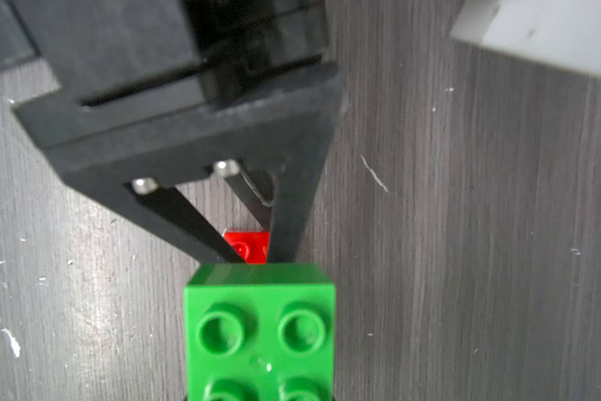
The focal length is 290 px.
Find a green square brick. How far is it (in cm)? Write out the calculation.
Pixel: (260, 312)
Edge pixels: (186, 350), (334, 349)
Apparent span = √((334 - 186)² + (350 - 349)²) = 148 px
Physical span ≈ 3.1 cm
Distance = focal length × physical span / apparent span = 290 × 3.1 / 148 = 6.1 cm
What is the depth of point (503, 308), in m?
0.16
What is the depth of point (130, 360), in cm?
16.0
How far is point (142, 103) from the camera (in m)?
0.06
